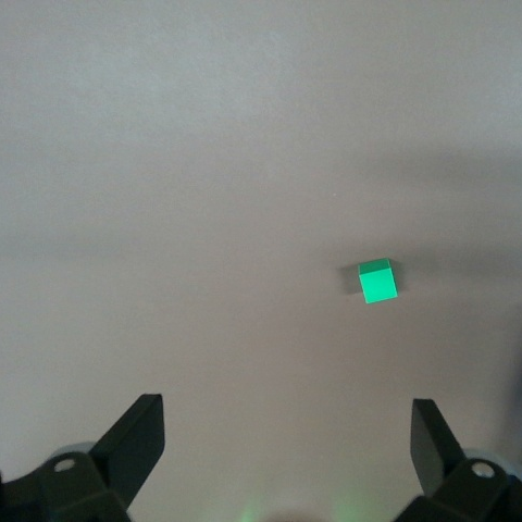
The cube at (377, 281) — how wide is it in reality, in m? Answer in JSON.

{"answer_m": 0.037}

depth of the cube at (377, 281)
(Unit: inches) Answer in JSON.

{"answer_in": 17.7}

